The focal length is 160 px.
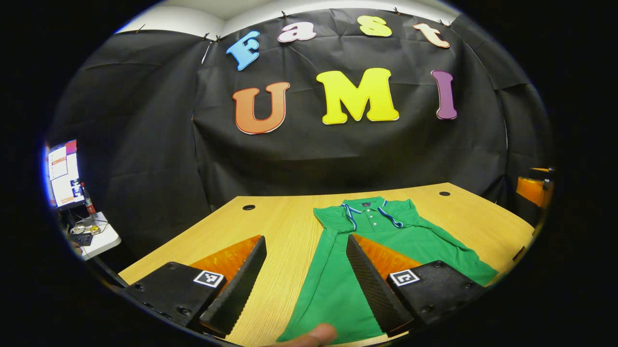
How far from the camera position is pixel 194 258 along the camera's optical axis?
0.909 ft

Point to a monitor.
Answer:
(63, 173)

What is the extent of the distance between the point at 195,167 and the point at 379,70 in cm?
111.5

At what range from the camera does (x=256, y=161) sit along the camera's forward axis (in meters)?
0.737

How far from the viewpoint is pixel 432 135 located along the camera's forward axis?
1.699 feet

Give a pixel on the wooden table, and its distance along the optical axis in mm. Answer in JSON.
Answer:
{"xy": [280, 217], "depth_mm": 520}

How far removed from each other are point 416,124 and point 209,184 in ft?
3.724

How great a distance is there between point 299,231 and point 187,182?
0.714m

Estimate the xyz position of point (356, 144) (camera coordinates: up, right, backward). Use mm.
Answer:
(151, 206, -623)

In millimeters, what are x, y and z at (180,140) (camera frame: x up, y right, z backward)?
(223, -709, -626)

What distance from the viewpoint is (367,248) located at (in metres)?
0.112

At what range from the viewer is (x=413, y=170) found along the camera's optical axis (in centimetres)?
60.1

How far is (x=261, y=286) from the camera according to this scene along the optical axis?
0.722 feet

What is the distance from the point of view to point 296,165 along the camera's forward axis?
709 mm

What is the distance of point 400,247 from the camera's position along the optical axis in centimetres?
26.9

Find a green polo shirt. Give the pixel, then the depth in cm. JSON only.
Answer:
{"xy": [333, 285], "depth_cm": 21.4}

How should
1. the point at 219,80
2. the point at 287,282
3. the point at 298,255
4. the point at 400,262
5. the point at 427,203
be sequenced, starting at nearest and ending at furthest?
the point at 400,262 < the point at 287,282 < the point at 298,255 < the point at 427,203 < the point at 219,80

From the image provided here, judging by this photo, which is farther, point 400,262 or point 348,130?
point 348,130

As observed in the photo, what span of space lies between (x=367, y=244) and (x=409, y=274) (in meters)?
0.060

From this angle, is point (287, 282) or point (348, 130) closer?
point (287, 282)
